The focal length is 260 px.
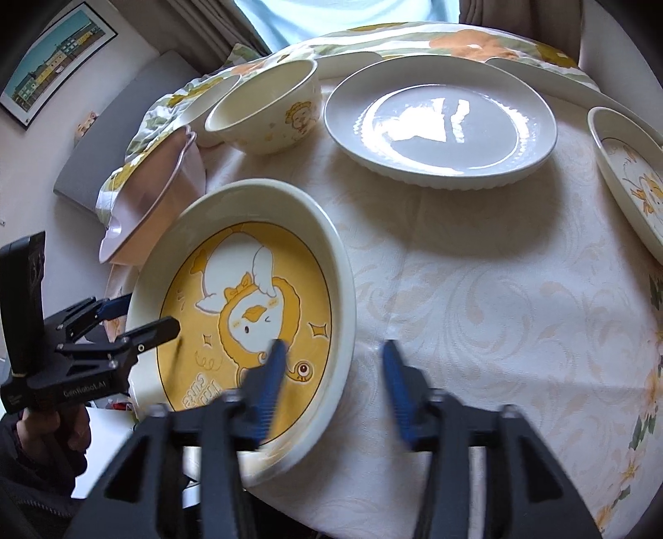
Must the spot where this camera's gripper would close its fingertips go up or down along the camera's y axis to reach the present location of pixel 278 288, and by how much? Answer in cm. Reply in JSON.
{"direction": "up", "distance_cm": 3.3}

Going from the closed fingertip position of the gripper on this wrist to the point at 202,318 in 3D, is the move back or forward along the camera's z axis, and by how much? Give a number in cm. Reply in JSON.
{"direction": "forward", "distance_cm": 4.0}

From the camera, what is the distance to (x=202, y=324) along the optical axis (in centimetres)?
16.8

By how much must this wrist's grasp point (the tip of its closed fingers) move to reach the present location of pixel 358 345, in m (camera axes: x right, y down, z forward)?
(0.013, -0.004, 0.003)

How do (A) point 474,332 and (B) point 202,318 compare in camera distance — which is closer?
(A) point 474,332

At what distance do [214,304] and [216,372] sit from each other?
49 millimetres

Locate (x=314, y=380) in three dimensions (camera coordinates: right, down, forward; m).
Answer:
(-0.010, 0.052, 0.128)

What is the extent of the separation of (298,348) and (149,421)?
0.292 ft

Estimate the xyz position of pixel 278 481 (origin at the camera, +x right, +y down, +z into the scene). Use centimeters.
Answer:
(-3.3, 12.0, 11.7)

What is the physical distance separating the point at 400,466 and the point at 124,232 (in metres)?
0.357

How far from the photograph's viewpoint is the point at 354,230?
6.13 inches

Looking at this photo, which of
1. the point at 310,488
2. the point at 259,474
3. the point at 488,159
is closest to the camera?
the point at 259,474

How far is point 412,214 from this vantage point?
14.6cm

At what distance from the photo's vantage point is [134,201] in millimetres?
247

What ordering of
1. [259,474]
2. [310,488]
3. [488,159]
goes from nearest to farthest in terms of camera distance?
[259,474], [310,488], [488,159]

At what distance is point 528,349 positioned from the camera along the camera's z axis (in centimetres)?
9.9

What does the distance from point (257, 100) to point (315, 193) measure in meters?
0.145

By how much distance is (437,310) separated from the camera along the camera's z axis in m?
0.124

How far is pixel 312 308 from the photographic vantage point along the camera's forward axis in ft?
0.465

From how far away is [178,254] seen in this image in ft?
0.610

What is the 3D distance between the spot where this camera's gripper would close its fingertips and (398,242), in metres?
0.072

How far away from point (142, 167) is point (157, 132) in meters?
0.895

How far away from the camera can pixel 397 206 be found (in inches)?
5.96

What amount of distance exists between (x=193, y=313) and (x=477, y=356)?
19.1 cm

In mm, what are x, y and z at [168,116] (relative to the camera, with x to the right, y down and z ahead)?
(-724, -737, 769)

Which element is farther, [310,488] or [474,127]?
[474,127]

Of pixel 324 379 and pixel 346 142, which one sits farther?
pixel 346 142
